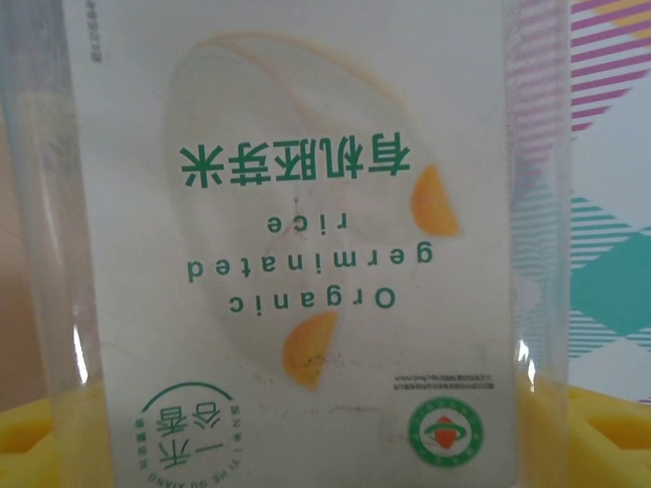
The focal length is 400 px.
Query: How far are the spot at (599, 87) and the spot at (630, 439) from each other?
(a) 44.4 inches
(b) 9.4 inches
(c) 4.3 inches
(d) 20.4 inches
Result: b
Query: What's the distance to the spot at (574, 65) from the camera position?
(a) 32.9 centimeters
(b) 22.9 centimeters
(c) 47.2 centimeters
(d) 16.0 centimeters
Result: b
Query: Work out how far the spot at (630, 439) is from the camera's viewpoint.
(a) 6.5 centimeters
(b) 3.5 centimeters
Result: a
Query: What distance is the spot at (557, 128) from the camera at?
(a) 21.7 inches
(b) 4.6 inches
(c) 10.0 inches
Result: c
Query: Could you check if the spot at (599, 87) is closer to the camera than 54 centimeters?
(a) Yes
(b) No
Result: a
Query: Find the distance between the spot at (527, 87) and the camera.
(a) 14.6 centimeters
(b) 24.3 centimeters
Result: b
